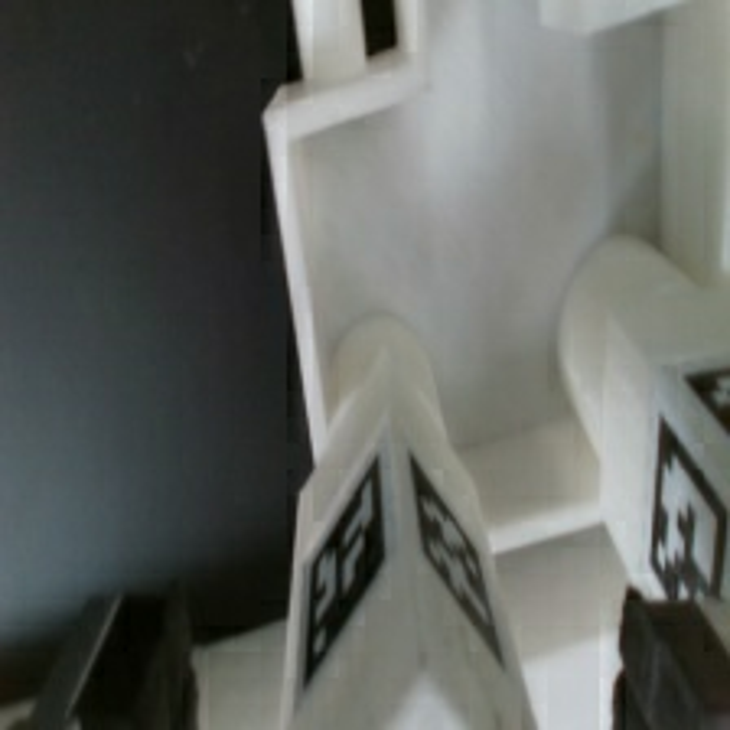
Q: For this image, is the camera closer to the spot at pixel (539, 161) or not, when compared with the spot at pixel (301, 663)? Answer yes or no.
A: No.
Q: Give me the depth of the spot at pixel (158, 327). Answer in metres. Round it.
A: 0.14 metres.
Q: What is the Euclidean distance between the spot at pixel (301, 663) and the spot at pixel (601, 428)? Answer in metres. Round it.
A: 0.08 metres.
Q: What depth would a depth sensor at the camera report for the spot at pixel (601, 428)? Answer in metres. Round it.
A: 0.13 metres.
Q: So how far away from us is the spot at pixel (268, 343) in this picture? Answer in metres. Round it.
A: 0.15 metres.
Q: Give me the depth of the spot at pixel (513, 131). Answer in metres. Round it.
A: 0.14 metres.
